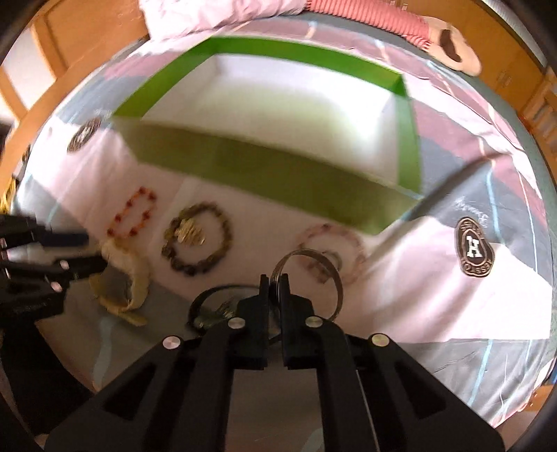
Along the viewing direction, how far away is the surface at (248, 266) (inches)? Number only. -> 6.7
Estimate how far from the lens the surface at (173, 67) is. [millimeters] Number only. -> 188
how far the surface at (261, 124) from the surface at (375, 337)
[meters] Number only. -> 0.233
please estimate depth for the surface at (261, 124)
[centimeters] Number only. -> 22.8
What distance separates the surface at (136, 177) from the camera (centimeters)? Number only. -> 20.0
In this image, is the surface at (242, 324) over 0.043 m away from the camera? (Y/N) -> Y.
